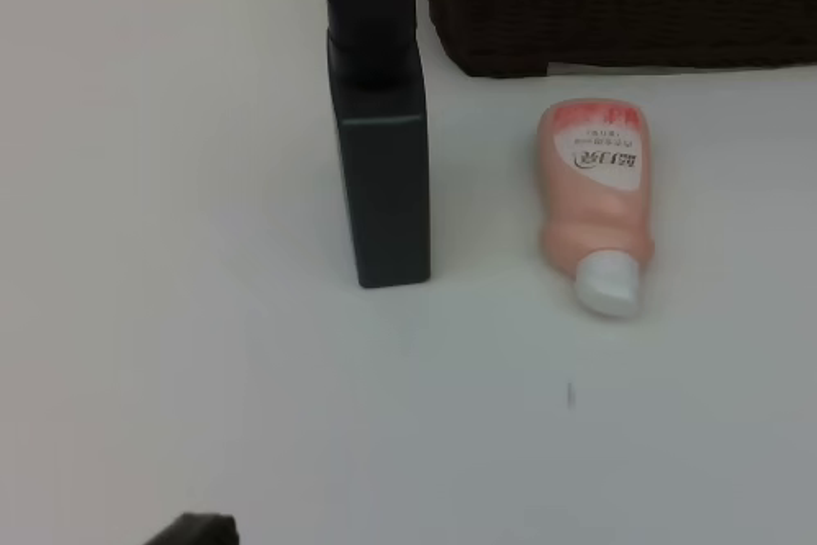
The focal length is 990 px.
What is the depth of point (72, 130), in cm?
48.8
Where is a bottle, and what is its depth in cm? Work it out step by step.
Position in the image: (380, 144)
Endpoints: (334, 118), (424, 109)
Apparent size = sqrt((424 - 334)**2 + (118 - 109)**2) = 90 px
Actual size ~ 3.3 cm
Distance from the camera = focal length * actual size / apparent size = 990 * 3.3 / 90 = 36.3 cm
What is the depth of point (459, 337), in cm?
43.6
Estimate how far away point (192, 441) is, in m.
0.398
